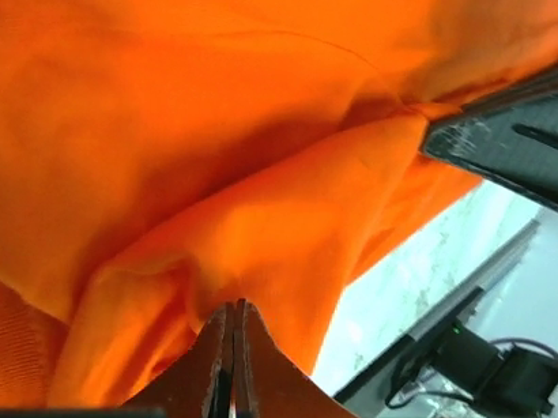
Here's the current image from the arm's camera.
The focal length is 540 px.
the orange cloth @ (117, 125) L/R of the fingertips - left
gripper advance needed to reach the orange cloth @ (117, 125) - 19mm
